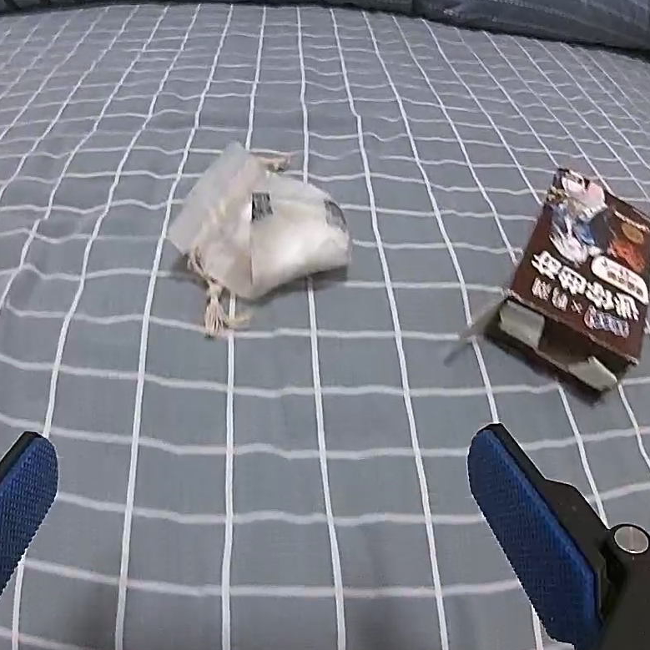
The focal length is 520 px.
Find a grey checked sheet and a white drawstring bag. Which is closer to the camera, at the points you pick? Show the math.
Grey checked sheet: pixel (266, 592), depth ≈ 19.7 cm
White drawstring bag: pixel (253, 230), depth ≈ 30.2 cm
Depths: 19.7 < 30.2
Closer: grey checked sheet
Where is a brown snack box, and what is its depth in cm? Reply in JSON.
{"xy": [577, 298], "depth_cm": 25.3}
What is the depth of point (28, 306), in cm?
29.7
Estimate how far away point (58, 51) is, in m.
0.595
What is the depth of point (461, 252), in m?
0.336
